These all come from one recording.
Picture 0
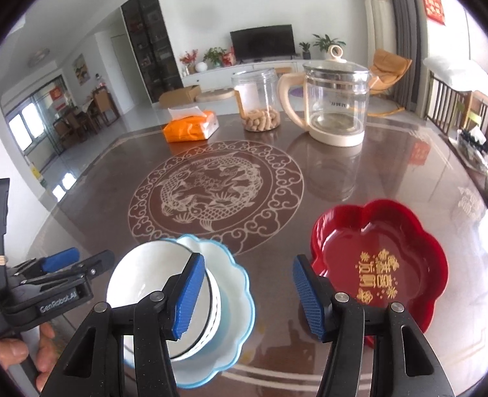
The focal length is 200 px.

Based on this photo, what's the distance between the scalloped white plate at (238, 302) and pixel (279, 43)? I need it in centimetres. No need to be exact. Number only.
295
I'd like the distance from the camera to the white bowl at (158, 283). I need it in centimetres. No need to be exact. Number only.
18
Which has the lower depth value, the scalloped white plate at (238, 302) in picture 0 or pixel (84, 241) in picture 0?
scalloped white plate at (238, 302) in picture 0
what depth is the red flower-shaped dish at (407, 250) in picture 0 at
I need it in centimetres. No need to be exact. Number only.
18
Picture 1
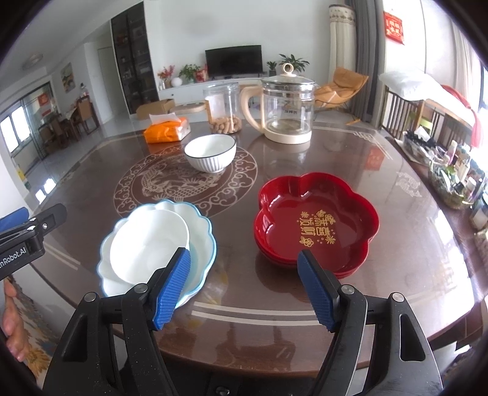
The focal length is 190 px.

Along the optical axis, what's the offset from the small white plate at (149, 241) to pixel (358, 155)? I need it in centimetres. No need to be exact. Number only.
19
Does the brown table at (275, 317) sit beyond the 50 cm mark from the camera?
no
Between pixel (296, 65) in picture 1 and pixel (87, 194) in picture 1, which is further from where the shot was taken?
pixel (296, 65) in picture 1
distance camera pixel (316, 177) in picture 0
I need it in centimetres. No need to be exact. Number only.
34
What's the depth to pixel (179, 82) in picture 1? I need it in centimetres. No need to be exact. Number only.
250
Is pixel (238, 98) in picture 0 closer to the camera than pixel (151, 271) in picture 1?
no
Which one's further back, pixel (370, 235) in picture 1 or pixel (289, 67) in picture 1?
pixel (289, 67) in picture 1
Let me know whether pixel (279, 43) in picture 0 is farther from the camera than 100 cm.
yes
